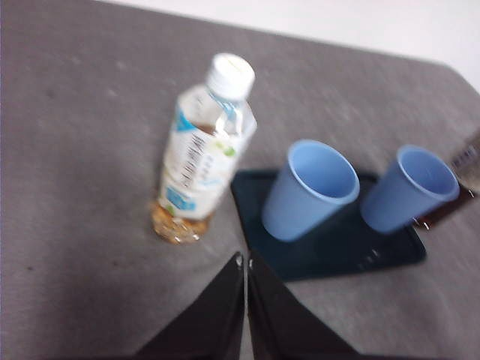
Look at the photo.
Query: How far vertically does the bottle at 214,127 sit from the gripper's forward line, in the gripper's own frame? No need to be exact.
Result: Up by 0.02m.
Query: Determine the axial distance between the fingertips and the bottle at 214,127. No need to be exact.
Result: Approximately 0.14m.
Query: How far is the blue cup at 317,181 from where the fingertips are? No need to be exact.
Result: Approximately 0.30m.
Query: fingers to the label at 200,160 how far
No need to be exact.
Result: Approximately 0.16m.
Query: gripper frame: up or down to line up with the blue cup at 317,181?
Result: Down.
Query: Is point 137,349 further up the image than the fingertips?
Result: No.
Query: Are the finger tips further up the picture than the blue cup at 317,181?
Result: No.
